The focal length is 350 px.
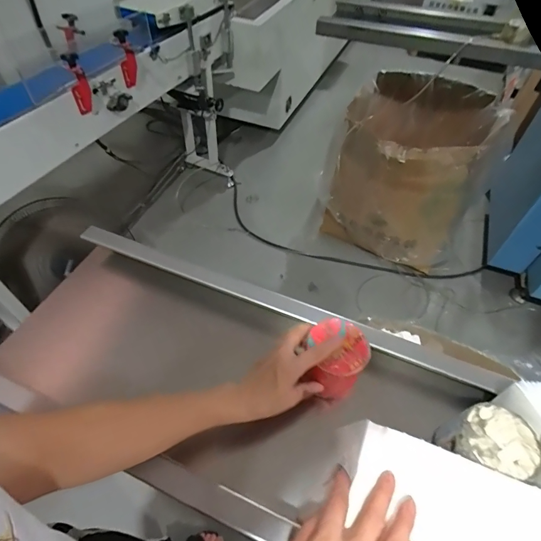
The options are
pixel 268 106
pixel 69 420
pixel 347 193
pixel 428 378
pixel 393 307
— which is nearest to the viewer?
pixel 69 420

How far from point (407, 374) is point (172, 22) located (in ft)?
5.30

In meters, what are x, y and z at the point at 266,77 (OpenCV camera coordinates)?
(-0.024, -1.118, 2.052)

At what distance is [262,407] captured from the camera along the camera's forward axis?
0.43 meters

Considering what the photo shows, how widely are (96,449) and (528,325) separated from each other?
177.8 centimetres

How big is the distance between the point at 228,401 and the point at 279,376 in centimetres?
6.8

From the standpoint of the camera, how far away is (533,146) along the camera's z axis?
1720mm

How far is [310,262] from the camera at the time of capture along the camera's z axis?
1.83 metres

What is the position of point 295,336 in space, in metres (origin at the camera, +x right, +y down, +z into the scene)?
(0.034, 0.088, 0.475)

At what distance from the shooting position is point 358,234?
1714 millimetres

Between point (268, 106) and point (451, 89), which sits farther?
point (268, 106)

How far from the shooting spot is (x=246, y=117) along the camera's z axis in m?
2.50

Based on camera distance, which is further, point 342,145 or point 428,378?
point 342,145

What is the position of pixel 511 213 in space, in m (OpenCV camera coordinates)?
(1.283, -0.302, 1.883)

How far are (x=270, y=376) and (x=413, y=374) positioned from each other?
268 millimetres

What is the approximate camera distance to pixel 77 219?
135.3cm

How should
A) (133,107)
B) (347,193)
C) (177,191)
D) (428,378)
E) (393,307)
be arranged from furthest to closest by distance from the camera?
(177,191) > (393,307) > (347,193) > (133,107) > (428,378)

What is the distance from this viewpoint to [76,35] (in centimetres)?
135.6

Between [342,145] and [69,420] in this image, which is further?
[342,145]

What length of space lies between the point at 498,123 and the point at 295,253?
103.8 cm

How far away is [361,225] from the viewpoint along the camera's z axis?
5.395 ft

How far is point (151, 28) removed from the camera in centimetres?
137.6

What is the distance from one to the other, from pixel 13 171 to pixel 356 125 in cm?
116.3
